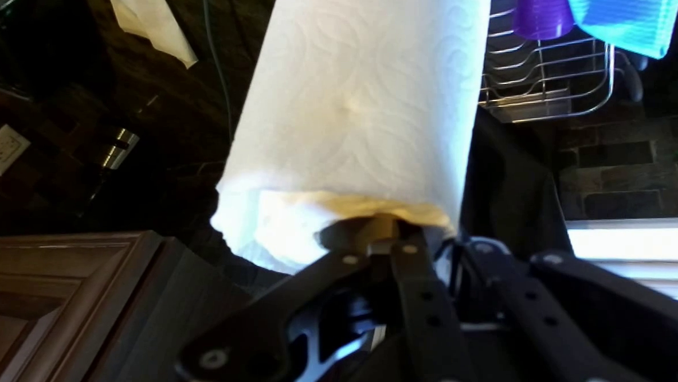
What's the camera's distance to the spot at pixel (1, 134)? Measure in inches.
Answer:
42.7 inches.
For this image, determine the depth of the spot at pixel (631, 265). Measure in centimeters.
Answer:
62.4 centimeters.
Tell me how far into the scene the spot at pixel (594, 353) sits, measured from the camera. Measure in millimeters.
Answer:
76 millimeters.
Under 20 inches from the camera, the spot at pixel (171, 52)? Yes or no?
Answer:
No.
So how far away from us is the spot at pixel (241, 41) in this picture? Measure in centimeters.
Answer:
82.4 centimeters.
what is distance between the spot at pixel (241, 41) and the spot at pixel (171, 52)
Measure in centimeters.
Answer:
16.3 centimeters.
